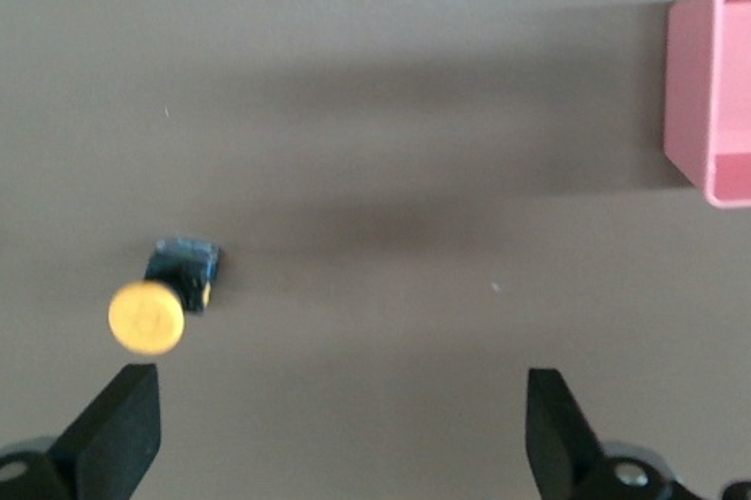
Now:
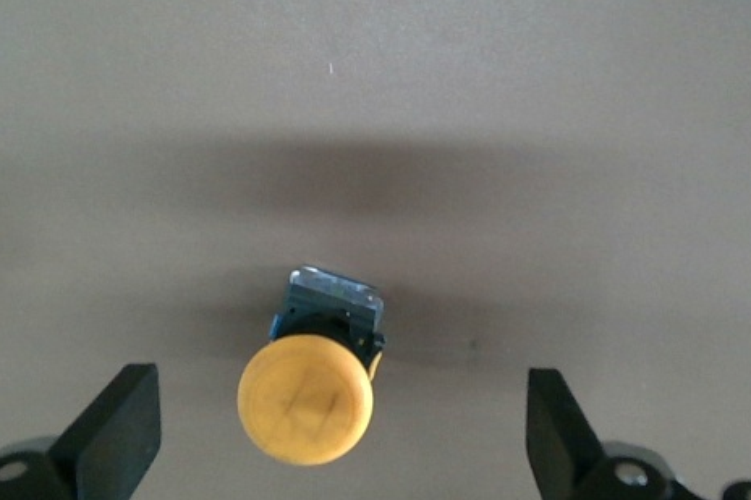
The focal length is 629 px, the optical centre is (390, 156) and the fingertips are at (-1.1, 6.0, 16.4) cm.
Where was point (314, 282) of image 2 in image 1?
[173, 246]
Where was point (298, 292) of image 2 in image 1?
[156, 255]
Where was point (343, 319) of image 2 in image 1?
[179, 272]
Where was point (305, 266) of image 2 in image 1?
[169, 235]
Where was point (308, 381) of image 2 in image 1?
[142, 308]
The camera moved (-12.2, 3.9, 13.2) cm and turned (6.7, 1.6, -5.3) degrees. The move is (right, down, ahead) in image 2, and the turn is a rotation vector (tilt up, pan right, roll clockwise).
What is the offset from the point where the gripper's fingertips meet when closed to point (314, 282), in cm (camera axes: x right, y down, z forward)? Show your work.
Same point in image 1: (173, 246)
Lens distortion: small
Without the rotation = (173, 246) rotated by (-6.7, -1.6, 5.3) degrees = (137, 302)
Shift in x = 137 − 314 = -177 px
Pixels from centre = 137 − 390 = -253 px
Depth = (focal length × move right − pixels from centre × move ahead) ÷ shift = (629 × (-12.2) − (-253) × 13.2) ÷ (-177) = (-7673.8 − (-3339.6)) ÷ (-177) = -4334.2 ÷ (-177) = 24.5 cm
Right of the camera = (x − centre x) × depth ÷ focal length = (314 − 390) × 24.5 ÷ 629 = -3.0 cm
Down from the camera = (y − centre y) × depth ÷ focal length = (282 − 156) × 24.5 ÷ 629 = 4.9 cm
From the fingertips = (right, down, depth) − fingertips = (-3.0, 4.9, 24.5) − (-1.1, 6.0, 16.4) = (-1.9, -1.1, 8.1) cm
Between the fingers? no
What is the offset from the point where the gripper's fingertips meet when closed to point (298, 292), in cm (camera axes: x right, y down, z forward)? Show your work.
Same point in image 1: (156, 255)
Lens distortion: small
Without the rotation = (156, 255) rotated by (-6.7, -1.6, 5.3) degrees = (118, 310)
Shift in x = 118 − 298 = -180 px
Pixels from centre = 118 − 390 = -272 px
Depth = (focal length × move right − pixels from centre × move ahead) ÷ shift = (629 × (-12.2) − (-272) × 13.2) ÷ (-180) = (-7673.8 − (-3590.4)) ÷ (-180) = -4083.4 ÷ (-180) = 22.7 cm
Right of the camera = (x − centre x) × depth ÷ focal length = (298 − 390) × 22.7 ÷ 629 = -3.3 cm
Down from the camera = (y − centre y) × depth ÷ focal length = (292 − 156) × 22.7 ÷ 629 = 4.9 cm
From the fingertips = (right, down, depth) − fingertips = (-3.3, 4.9, 22.7) − (-1.1, 6.0, 16.4) = (-2.2, -1.1, 6.3) cm
Between the fingers? no
